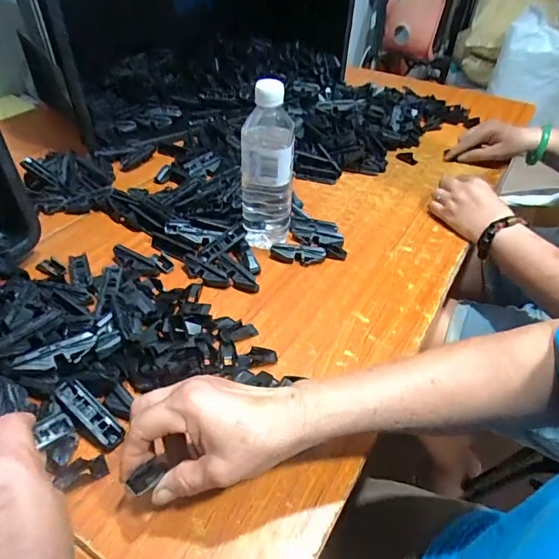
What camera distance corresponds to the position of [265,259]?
585mm

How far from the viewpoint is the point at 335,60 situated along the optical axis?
101.5 centimetres

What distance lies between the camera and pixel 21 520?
0.839ft

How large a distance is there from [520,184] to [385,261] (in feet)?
1.86

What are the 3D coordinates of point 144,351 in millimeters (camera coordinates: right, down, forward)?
(-137, 73, 434)

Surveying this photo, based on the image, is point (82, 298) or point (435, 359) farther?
point (82, 298)

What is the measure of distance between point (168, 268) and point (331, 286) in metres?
0.21

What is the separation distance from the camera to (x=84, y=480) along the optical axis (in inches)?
14.03

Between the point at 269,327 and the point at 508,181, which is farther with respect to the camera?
the point at 508,181

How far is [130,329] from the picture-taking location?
438 mm

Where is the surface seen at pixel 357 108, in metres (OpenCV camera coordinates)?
(0.152, -0.334, 0.837)

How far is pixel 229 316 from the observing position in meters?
0.50

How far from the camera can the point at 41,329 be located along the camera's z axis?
16.52 inches

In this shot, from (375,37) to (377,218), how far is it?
2293mm

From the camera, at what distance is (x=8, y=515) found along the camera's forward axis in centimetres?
25.3

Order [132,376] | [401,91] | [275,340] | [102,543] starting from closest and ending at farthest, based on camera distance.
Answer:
[102,543]
[132,376]
[275,340]
[401,91]

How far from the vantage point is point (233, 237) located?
22.52 inches

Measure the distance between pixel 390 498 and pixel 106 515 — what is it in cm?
31.1

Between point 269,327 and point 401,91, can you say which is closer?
point 269,327

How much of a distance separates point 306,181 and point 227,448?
0.55m

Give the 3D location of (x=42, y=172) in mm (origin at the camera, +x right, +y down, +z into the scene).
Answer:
(-380, -171, 686)

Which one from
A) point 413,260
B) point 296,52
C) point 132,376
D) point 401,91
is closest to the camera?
point 132,376

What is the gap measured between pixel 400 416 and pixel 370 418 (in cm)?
2.4
